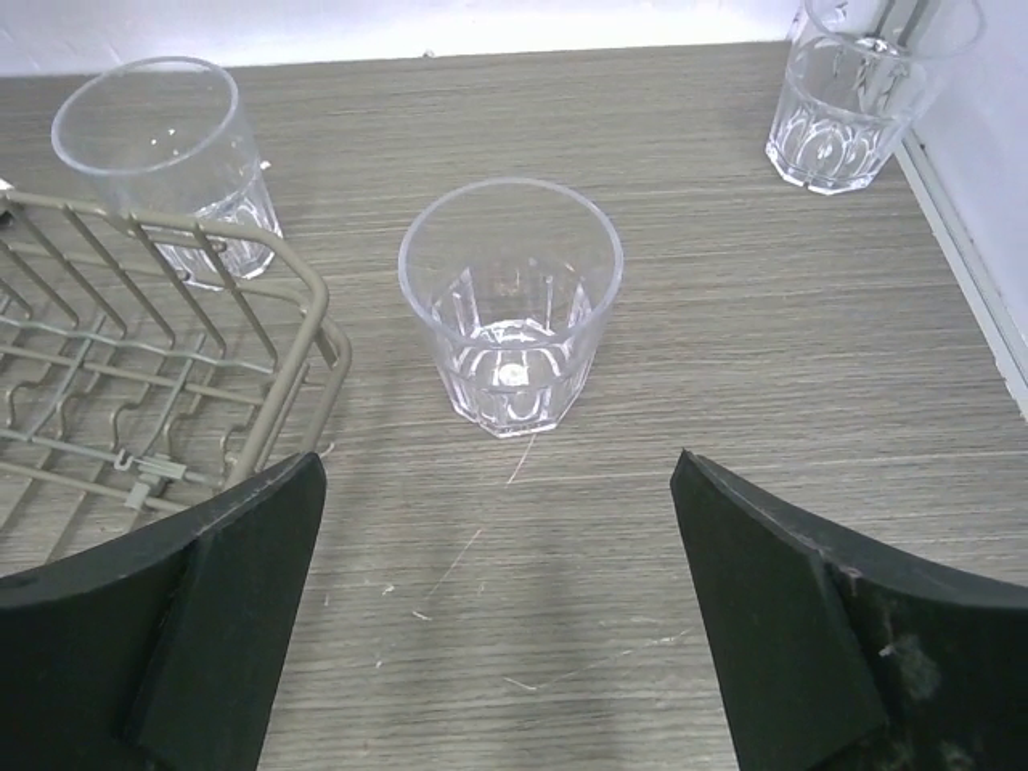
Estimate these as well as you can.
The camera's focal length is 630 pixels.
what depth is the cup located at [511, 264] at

29.4 centimeters

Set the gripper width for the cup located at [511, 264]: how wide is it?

7.9 centimeters

